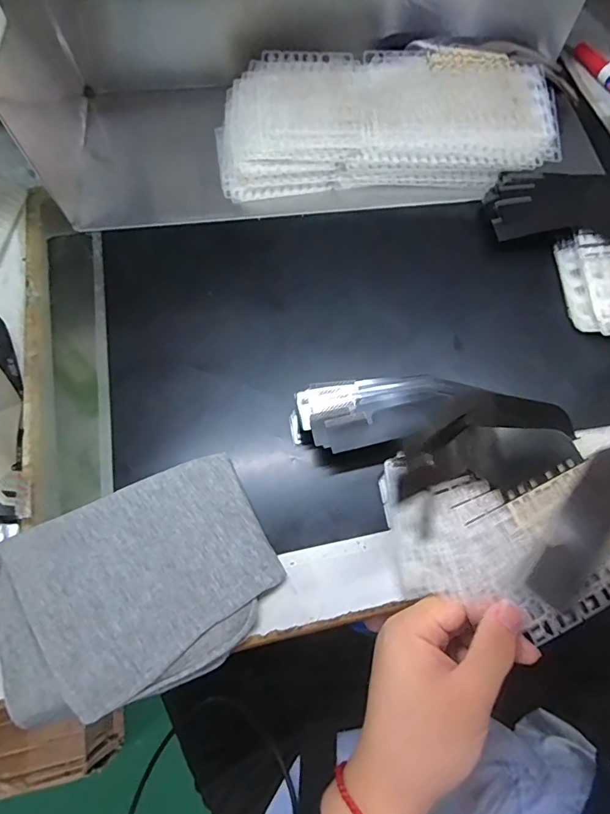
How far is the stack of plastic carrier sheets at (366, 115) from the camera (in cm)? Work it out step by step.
Edges: (218, 128), (557, 115)
Physical size ~ 29.6 cm
Size in the image = sqrt((557 - 218)**2 + (128 - 115)**2) = 339 px
Focal length ~ 460 px
Depth = focal length * physical size / size in the image = 460 * 29.6 / 339 = 40.2 cm
